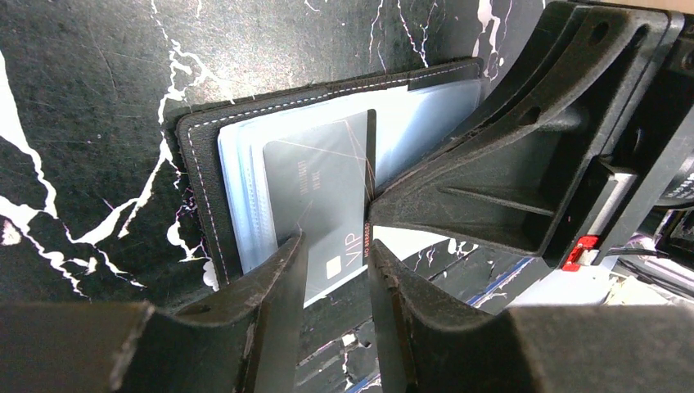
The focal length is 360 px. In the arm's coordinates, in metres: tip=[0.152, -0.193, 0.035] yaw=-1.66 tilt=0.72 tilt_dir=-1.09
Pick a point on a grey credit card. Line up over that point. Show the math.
Grey credit card: at (319, 161)
Spot straight below the gripper: (320, 229)
Offset right in the image ~ 0.002 m
Offset up in the image ~ 0.032 m
Image right, in the arm's axes = (cos(yaw), sin(yaw)) = (cos(-1.66), sin(-1.66)) = (-0.089, -0.996)
Image up, in the arm's axes = (-sin(yaw), cos(yaw)) = (0.996, -0.089)
Move = offset right * image right + offset up * image up = 0.002 * (-0.089, -0.996) + 0.032 * (0.996, -0.089) = (0.032, -0.005) m
New position = tip + move = (0.152, -0.193) + (0.032, -0.005) = (0.184, -0.198) m
Length of the move = sqrt(0.032**2 + (-0.005)**2) = 0.032 m
Lined up to begin with (within 0.02 m)? 0.032 >= 0.02, so no
